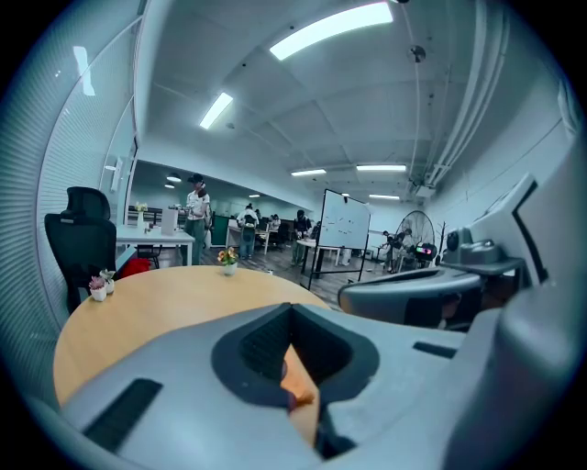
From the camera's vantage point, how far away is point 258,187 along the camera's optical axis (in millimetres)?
4527

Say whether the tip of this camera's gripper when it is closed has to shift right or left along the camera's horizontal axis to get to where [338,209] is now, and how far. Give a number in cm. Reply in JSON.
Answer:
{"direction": "right", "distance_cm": 76.3}

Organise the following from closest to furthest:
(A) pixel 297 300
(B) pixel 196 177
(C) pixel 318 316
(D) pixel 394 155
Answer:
(C) pixel 318 316 < (A) pixel 297 300 < (B) pixel 196 177 < (D) pixel 394 155

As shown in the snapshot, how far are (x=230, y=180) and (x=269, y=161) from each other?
1.54 metres

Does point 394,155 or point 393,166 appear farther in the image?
point 394,155

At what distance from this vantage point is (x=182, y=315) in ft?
1.11

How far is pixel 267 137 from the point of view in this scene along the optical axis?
352.5 cm

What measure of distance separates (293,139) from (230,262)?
409.4 centimetres

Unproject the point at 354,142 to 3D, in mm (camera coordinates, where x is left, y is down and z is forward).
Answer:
(-1726, -2501, 3131)

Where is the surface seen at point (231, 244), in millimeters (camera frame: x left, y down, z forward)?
(1854, 297, 4153)

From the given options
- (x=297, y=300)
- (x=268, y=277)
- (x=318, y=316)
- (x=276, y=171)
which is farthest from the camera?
(x=276, y=171)

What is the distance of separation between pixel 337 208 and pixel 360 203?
1.904 feet

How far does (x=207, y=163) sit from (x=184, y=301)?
397.9cm

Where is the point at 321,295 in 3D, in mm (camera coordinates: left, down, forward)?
(-515, 999, 2167)

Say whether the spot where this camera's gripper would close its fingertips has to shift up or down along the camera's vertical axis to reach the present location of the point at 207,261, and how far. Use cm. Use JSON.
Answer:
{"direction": "down", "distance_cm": 53.1}

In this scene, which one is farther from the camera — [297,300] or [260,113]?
[260,113]

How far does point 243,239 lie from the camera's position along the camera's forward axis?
3.27 metres

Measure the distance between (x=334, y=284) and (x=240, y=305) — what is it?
2546 millimetres

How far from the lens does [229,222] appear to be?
13.231 ft

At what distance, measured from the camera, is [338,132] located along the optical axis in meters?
2.92

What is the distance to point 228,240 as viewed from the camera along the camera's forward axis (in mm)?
4081

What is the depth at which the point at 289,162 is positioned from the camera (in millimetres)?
4879

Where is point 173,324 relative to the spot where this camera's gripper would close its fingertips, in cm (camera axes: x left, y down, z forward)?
(34.4, 20.4, 17.5)

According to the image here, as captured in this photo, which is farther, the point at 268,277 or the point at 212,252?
the point at 212,252

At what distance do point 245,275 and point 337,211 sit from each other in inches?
70.41

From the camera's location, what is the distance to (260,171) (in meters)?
4.39

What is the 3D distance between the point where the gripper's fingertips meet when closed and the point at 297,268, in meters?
3.42
